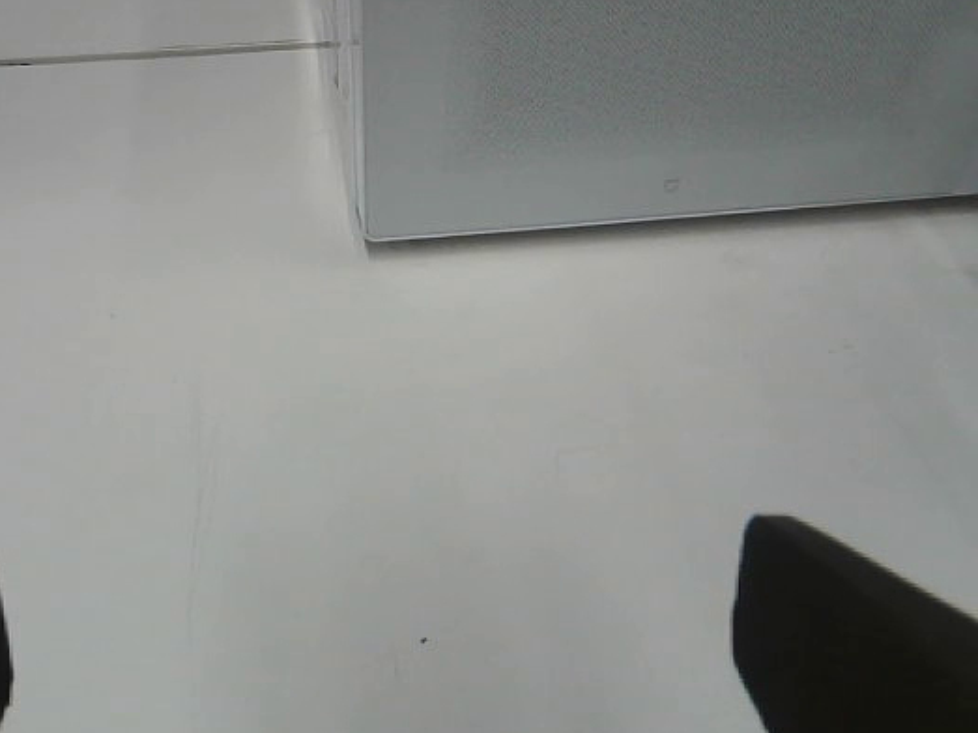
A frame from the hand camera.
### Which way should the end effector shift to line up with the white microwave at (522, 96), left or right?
Should be right.

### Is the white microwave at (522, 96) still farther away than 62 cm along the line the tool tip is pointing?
No

